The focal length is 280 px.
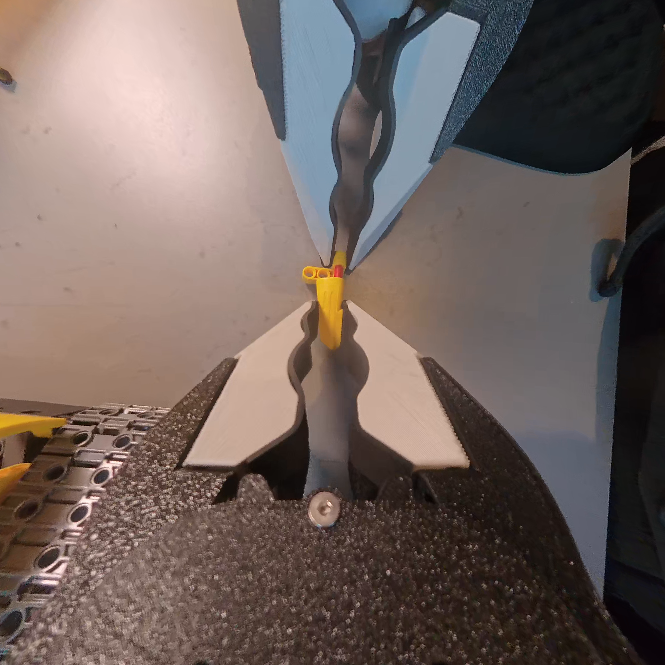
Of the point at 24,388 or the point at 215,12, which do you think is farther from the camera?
the point at 215,12

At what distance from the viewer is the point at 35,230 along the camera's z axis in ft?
0.532

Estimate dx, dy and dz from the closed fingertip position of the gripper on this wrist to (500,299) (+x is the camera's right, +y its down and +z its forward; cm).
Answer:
(10.1, -0.6, 1.5)

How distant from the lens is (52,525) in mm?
90

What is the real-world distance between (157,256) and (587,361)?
26.1 cm

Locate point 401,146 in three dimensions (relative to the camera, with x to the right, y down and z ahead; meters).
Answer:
(0.028, -0.076, 0.114)

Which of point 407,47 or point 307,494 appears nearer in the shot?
point 407,47

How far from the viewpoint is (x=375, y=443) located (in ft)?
0.224

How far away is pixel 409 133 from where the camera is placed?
0.111m

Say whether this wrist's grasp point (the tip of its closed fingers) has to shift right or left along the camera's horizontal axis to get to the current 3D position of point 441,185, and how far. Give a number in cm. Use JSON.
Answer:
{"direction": "right", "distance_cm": 6.8}

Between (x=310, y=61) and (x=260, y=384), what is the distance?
11.0 centimetres

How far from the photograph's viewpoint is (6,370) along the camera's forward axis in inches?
6.05

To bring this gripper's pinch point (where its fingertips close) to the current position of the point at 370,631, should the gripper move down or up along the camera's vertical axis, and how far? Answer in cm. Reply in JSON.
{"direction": "down", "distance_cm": 5.6}

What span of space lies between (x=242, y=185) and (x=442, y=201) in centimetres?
12.3

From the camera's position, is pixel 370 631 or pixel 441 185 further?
pixel 441 185

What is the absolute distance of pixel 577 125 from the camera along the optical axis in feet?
0.527

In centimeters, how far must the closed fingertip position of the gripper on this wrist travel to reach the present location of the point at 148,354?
10.8

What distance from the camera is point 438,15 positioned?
90mm

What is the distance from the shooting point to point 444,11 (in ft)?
0.293

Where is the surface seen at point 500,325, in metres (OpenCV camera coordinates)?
(0.100, -0.004, 0.166)

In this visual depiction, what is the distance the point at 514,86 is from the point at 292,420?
0.714ft

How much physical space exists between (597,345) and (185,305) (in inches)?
9.62

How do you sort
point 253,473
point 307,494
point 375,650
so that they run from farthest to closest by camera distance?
point 307,494 > point 253,473 > point 375,650

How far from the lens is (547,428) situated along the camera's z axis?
0.160 meters

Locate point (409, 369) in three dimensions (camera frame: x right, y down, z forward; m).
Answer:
(0.025, 0.012, 0.091)

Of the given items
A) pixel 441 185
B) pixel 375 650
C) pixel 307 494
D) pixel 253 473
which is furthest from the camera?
pixel 441 185

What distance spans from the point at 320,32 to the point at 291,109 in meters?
0.023
